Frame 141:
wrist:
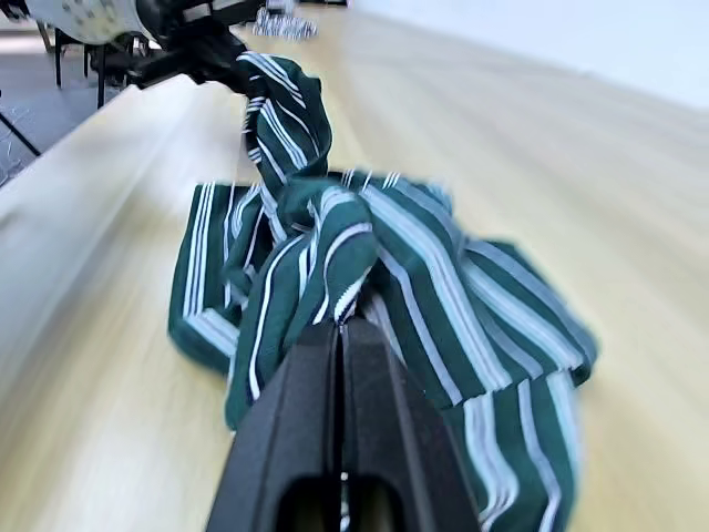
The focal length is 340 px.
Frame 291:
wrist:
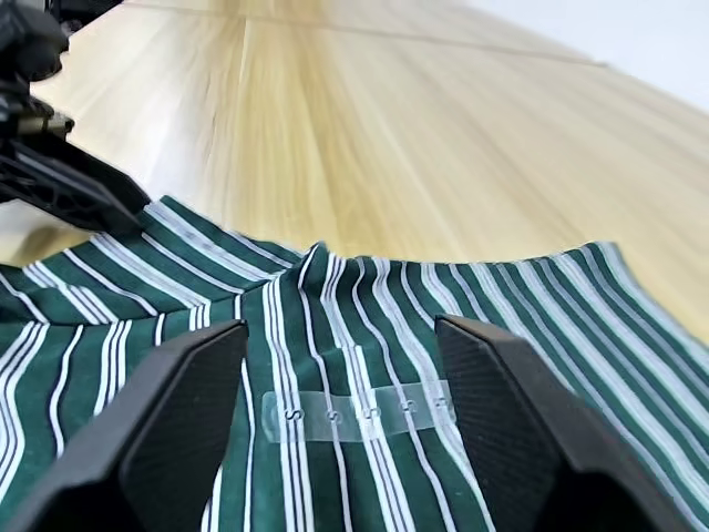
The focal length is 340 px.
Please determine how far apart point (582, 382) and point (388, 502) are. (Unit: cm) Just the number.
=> 12.4
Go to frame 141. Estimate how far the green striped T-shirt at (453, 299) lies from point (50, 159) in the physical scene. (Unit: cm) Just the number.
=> 37.8
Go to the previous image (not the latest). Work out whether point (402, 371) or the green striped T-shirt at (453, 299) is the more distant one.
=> green striped T-shirt at (453, 299)
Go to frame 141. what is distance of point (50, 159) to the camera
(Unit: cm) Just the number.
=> 30.6
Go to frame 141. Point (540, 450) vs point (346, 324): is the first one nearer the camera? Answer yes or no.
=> No.
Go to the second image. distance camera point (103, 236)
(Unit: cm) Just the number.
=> 20.0
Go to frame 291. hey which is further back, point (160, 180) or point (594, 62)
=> point (594, 62)
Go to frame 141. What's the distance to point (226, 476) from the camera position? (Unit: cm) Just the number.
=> 5.6
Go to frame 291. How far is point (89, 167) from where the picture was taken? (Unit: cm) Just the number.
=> 20.7
